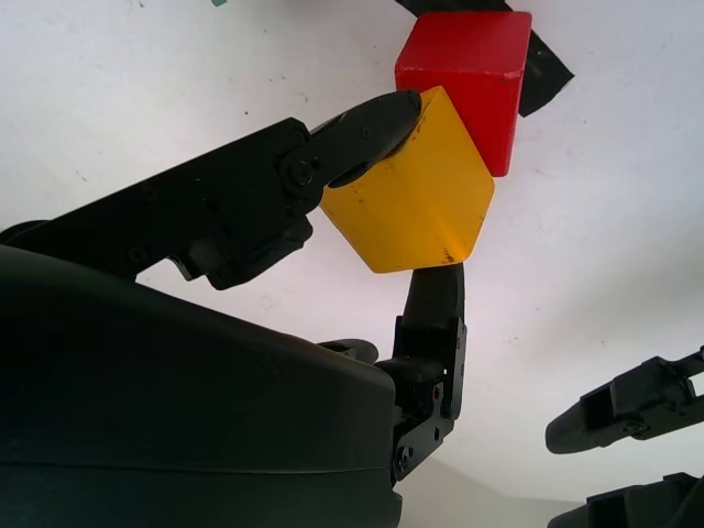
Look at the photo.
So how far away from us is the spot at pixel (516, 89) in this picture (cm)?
The depth is 15.2 centimeters.
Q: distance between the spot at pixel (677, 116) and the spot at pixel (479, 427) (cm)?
Roughly 48.7 centimeters in a straight line.
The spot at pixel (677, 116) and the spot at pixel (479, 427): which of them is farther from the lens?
My answer is the spot at pixel (479, 427).
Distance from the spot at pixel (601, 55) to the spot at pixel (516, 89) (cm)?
Close to 6.0 centimeters.
